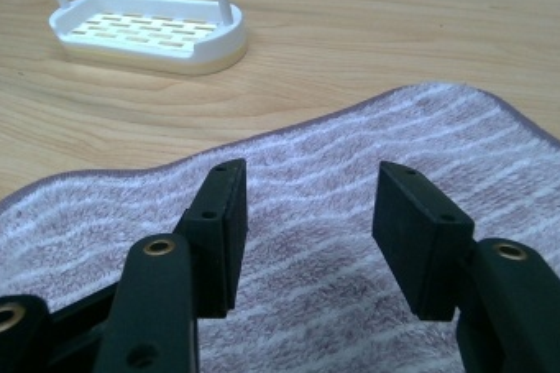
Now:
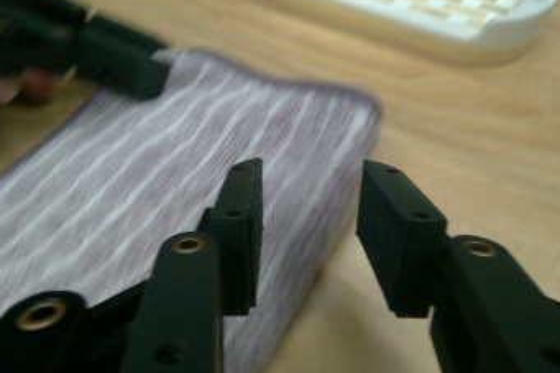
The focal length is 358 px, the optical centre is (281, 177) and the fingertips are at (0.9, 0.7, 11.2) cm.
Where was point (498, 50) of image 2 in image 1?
[212, 61]
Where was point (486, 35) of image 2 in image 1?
[196, 52]
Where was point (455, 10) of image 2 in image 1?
[188, 40]
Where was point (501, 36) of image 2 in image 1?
[207, 52]
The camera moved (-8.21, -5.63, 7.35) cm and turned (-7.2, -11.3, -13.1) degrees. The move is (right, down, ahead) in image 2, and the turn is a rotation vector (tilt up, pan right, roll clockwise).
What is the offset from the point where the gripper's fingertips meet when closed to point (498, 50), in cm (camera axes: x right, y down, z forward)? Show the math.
Same point in image 1: (212, 61)
Lens distortion: small
Corrected for the turn = (212, 61) rotated by (7.2, 11.3, 13.1) degrees = (316, 6)
Shift in x = 316 - 498 = -182 px
Pixels from centre = 316 - 281 = 35 px
Depth = (focal length · move right - pixels from centre · move ahead) / shift = (358 · (-8.21) - 35 · 7.35) / (-182) = (-2939.18 - 257.25) / (-182) = -3196.43 / (-182) = 17.6 cm
Right of the camera = (x - centre x) · depth / focal length = (498 - 281) · 17.6 / 358 = 10.7 cm
Down from the camera = (y - centre y) · depth / focal length = (50 - 177) · 17.6 / 358 = -6.2 cm
Offset = (right, down, depth) - fingertips = (10.7, -6.2, 17.6) - (0.9, 0.7, 11.2) = (9.8, -6.9, 6.4) cm
Between the fingers? no
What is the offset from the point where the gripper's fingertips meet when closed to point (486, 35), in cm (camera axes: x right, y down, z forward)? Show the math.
Same point in image 1: (196, 52)
Lens distortion: small
Corrected for the turn = (196, 52) rotated by (7.2, 11.3, 13.1) degrees = (302, -7)
Shift in x = 302 - 486 = -184 px
Pixels from centre = 302 - 281 = 21 px
Depth = (focal length · move right - pixels from centre · move ahead) / shift = (358 · (-8.21) - 21 · 7.35) / (-184) = (-2939.18 - 154.35) / (-184) = -3093.53 / (-184) = 16.8 cm
Right of the camera = (x - centre x) · depth / focal length = (486 - 281) · 16.8 / 358 = 9.6 cm
Down from the camera = (y - centre y) · depth / focal length = (35 - 177) · 16.8 / 358 = -6.7 cm
Offset = (right, down, depth) - fingertips = (9.6, -6.7, 16.8) - (0.9, 0.7, 11.2) = (8.7, -7.4, 5.6) cm
Between the fingers? no
